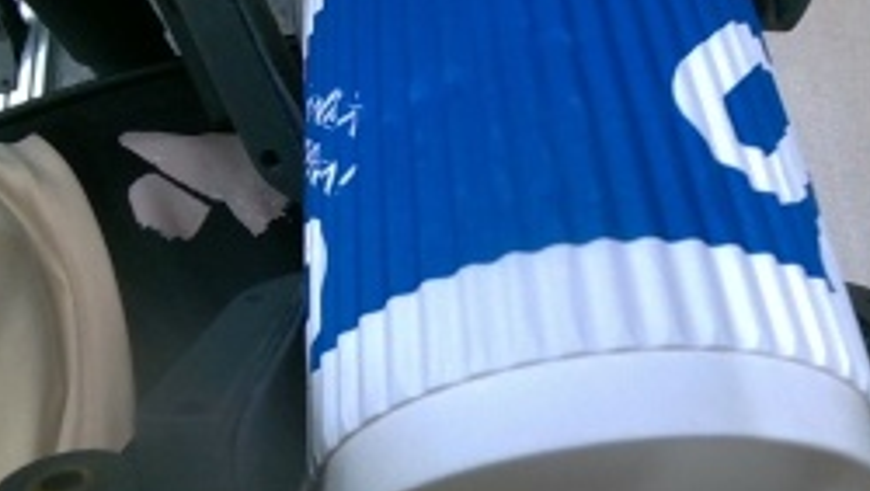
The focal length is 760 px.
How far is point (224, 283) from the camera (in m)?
0.311
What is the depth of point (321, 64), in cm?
8.4
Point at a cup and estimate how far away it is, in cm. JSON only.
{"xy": [596, 402], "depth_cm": 5.6}
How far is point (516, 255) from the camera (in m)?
0.061
